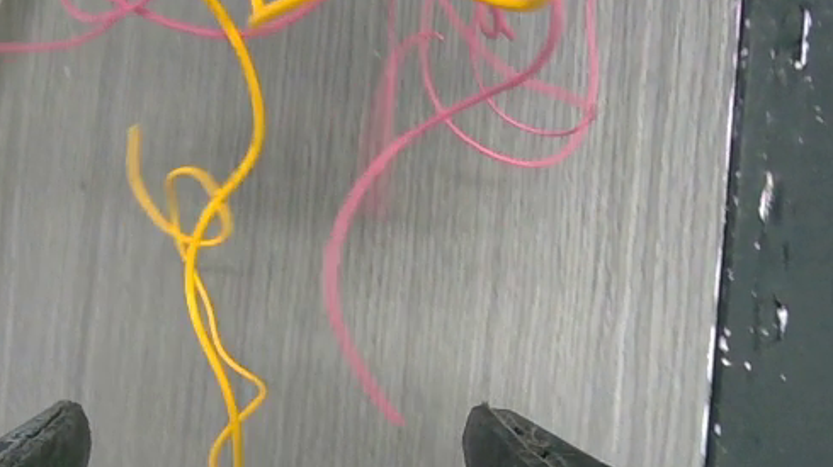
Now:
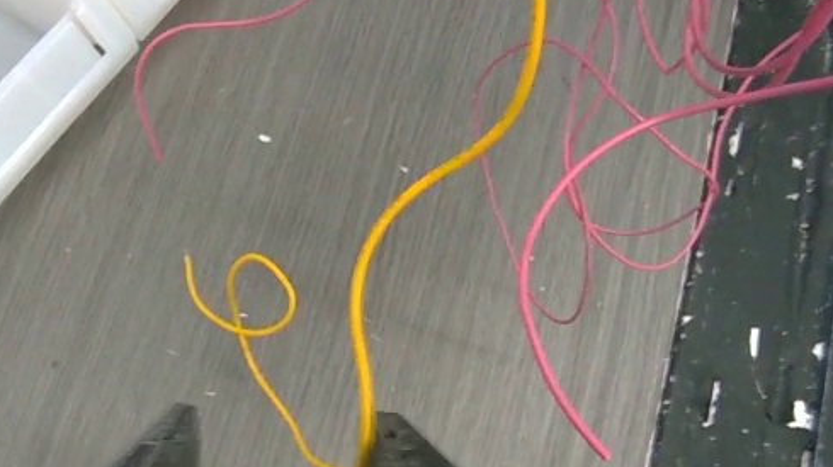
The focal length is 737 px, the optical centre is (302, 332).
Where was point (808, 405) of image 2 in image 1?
out of view
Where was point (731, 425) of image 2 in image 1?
[832, 58]
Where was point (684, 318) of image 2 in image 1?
out of view
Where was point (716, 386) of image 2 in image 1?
[807, 17]
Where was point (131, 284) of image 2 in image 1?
[136, 89]
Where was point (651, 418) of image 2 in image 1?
[728, 76]
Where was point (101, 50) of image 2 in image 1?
out of view
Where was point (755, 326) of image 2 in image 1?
out of view
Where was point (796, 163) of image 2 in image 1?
out of view
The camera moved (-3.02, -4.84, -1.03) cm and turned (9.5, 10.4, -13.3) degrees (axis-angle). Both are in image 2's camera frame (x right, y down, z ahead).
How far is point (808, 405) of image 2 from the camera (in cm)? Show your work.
Same point in image 1: out of view, so can't triangulate
Depth by eye ~ 29.7 cm
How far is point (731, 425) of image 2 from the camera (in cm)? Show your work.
Same point in image 1: (832, 58)
Lens distortion: small
With the camera's turn undone = (832, 58) rotated by (-9.5, -10.4, 13.3) degrees = (667, 306)
Shift in y = 306 - 425 = -119 px
Pixels from centre = 306 - 332 = -26 px
Depth = (focal length * move down - pixels from centre * move ahead) / shift = (737 * (-4.84) - (-26) * (-1.03)) / (-119) = (-3567.08 - 26.78) / (-119) = -3593.86 / (-119) = 30.2 cm
